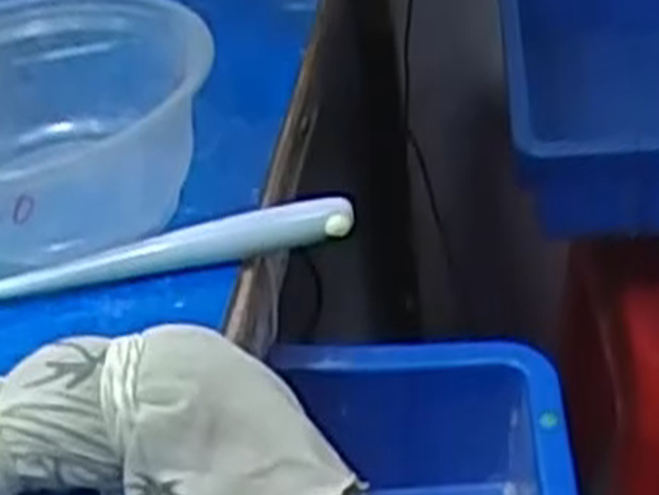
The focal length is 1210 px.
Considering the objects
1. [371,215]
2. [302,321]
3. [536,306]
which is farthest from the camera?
[536,306]

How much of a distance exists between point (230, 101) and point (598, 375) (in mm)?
498

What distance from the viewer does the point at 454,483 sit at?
0.513 meters

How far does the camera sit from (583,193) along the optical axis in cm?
68.6

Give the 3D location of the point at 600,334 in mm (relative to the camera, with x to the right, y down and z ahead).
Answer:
(202, 65, 898)

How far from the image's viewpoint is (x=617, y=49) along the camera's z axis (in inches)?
33.65

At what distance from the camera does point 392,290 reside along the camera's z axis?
1.307 meters

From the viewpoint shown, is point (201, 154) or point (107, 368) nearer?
point (107, 368)

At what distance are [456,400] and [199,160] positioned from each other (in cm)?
14.1

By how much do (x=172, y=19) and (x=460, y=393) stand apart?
0.605 ft

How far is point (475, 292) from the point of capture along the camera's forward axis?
4.603 feet

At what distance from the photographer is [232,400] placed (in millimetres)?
335

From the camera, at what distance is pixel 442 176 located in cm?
113.8

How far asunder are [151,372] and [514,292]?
44.88 inches

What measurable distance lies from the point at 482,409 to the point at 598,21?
1.445 feet

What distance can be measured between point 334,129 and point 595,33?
0.707ft

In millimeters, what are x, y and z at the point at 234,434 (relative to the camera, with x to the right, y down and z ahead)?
(-26, 51, 333)

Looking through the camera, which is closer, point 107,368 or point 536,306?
point 107,368

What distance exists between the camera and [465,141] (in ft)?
3.656

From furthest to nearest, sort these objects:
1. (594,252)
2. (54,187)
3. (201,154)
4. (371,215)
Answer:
(371,215)
(594,252)
(201,154)
(54,187)

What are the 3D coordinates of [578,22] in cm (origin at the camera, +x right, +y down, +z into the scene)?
(17.3, -15.6, 83.4)

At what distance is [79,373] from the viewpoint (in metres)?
0.329

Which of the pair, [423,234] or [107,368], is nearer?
[107,368]
